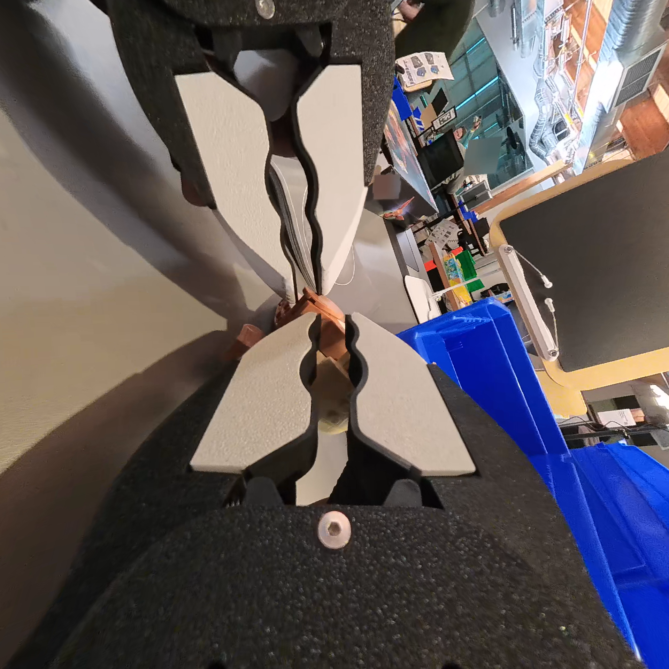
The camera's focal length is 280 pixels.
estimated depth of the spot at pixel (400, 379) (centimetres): 8.9
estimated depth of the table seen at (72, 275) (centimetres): 11.7
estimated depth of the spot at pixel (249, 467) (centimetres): 6.3
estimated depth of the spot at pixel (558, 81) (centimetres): 458.3
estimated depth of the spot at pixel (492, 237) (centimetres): 51.1
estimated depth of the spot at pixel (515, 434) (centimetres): 40.4
